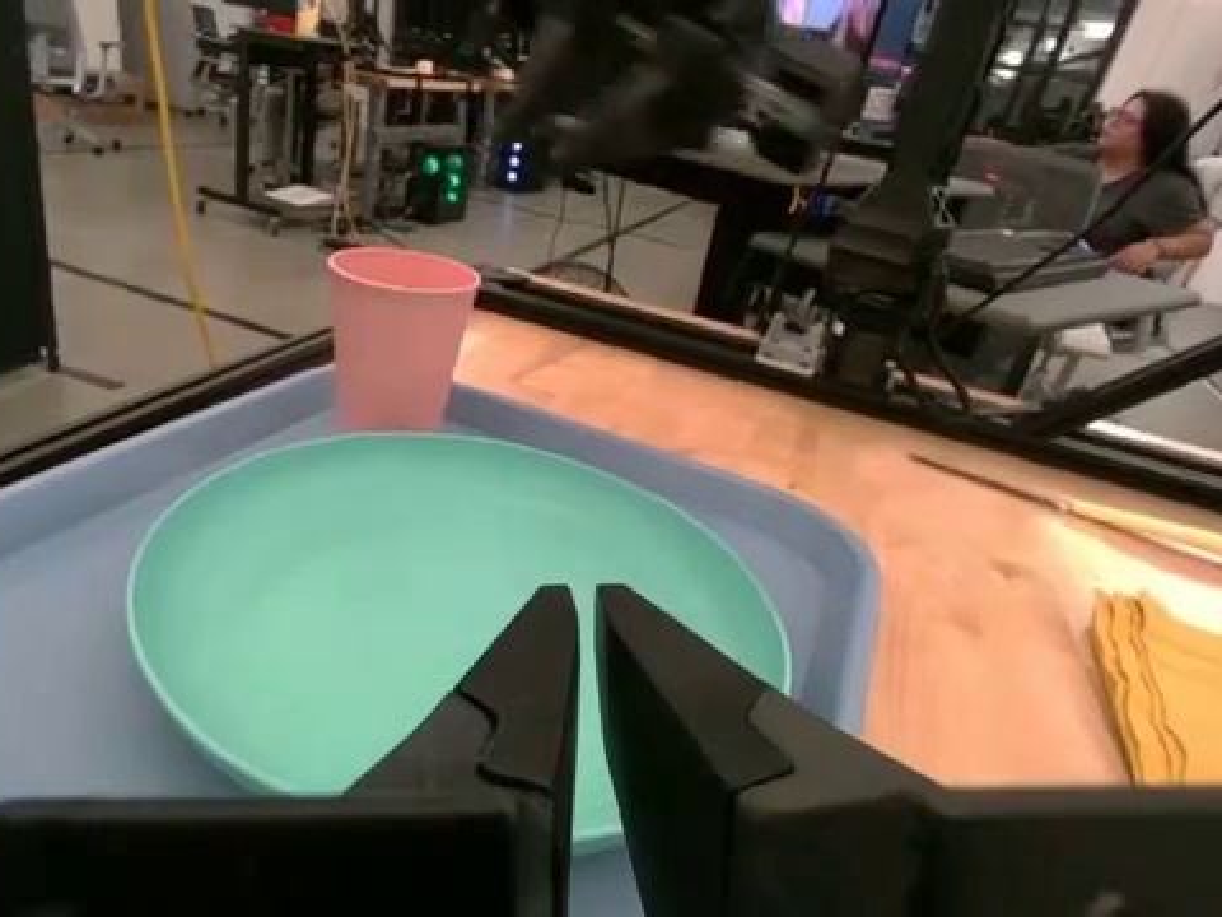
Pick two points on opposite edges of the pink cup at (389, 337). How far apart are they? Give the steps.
True size ≈ 7.2 cm
Endpoints: (334, 337), (462, 337)
Size in pixels = 462 - 334 = 128 px
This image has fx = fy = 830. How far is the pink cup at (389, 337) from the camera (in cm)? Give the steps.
Distance = focal length × true size / size in pixels = 830 × 7.2 / 128 = 46.7 cm
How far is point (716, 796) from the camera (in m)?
0.063
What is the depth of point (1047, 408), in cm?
71.2
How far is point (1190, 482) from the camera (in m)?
0.679
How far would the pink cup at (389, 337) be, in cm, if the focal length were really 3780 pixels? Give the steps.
Distance = focal length × true size / size in pixels = 3780 × 7.2 / 128 = 212.6 cm
